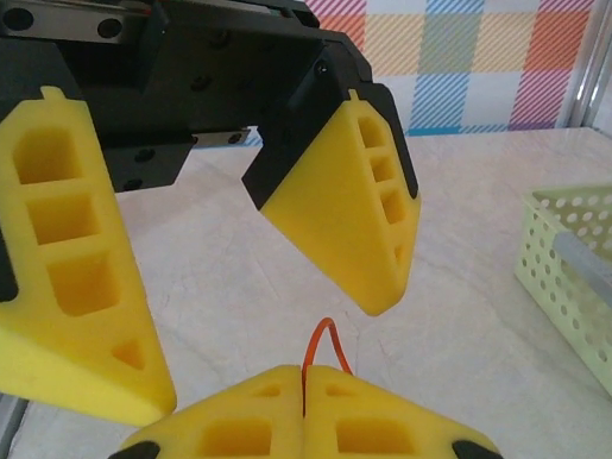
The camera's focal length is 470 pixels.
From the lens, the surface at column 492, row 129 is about 775 mm away.
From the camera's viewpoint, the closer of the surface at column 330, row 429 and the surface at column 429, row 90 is the surface at column 330, row 429.
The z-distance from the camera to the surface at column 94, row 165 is 86 mm.
